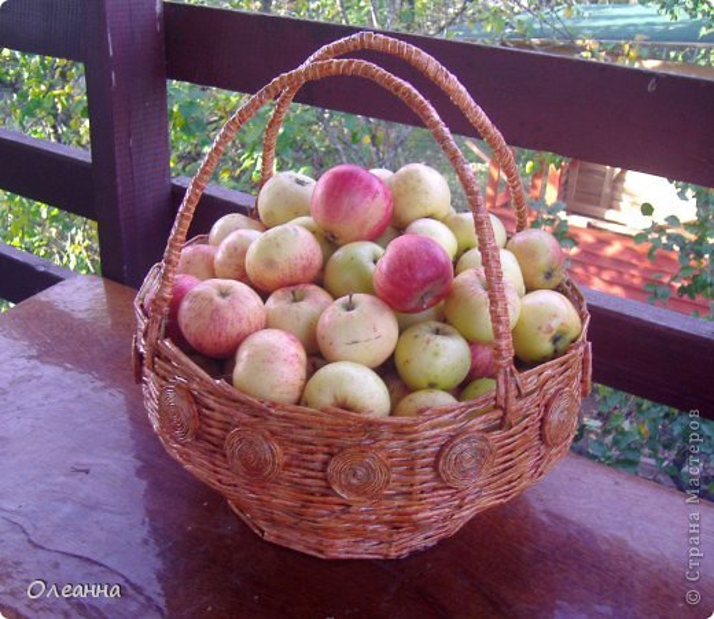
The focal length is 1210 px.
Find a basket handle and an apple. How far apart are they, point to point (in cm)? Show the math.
Basket handle: at (449, 153), depth ≈ 88.2 cm
Apple: at (220, 316), depth ≈ 93.7 cm
Difference across the image ≈ 21.0 cm
Depth difference = 93.7 − 88.2 = 5.5 cm
Straight-line distance = √(difference across the image² + depth difference²) = √(21.0² + 5.5²) = 21.7 cm
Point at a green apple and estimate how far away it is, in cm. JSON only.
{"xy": [348, 390], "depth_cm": 88.7}
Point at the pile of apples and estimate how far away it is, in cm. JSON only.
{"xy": [364, 295], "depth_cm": 95.1}
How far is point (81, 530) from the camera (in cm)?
97.8
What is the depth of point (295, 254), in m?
0.99
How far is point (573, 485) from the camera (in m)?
1.06
